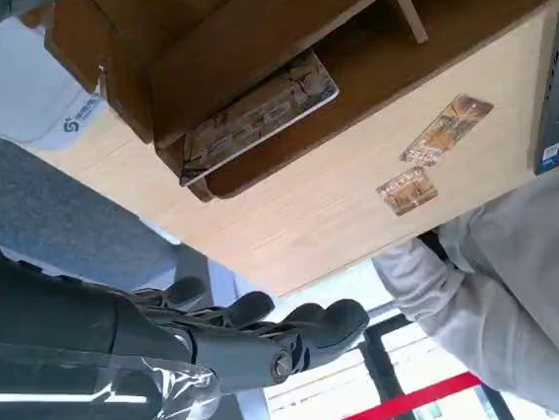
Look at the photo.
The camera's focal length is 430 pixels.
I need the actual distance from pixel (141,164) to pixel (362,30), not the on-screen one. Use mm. The distance is about 222 mm.
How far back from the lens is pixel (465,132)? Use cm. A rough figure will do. It's 44 cm away.
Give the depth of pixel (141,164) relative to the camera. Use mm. I'd estimate 338 mm.
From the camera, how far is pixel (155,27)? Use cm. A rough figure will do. That's 19 cm.
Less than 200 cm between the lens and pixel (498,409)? no
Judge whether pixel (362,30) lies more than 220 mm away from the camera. no
